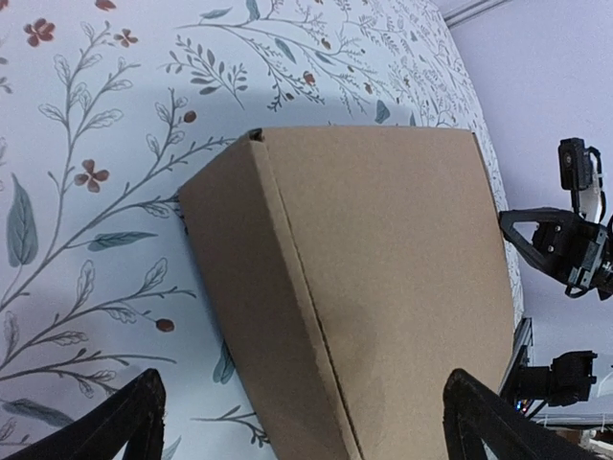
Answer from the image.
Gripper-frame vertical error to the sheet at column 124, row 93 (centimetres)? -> 8.9 up
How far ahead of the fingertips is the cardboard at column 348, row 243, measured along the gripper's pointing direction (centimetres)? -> 4.3
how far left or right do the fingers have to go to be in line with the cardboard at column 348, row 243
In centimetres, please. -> 1.6 right
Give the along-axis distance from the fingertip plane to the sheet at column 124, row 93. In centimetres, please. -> 7.9
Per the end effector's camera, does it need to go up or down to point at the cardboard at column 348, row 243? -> up
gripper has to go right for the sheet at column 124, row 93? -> No
